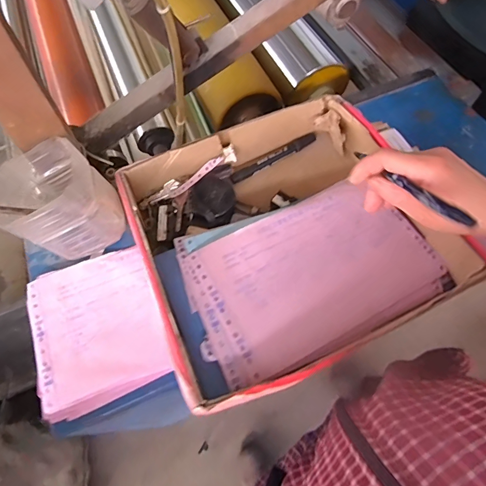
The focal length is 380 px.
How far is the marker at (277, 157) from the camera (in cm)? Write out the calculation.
Opposite edges: (231, 180), (316, 136)
Physical size across the view: about 12.8 cm
Size in the image = sqrt((316 - 231)^2 + (180 - 136)^2) = 96 px
Depth = focal length * physical size / size in the image = 380 * 12.8 / 96 = 50.7 cm
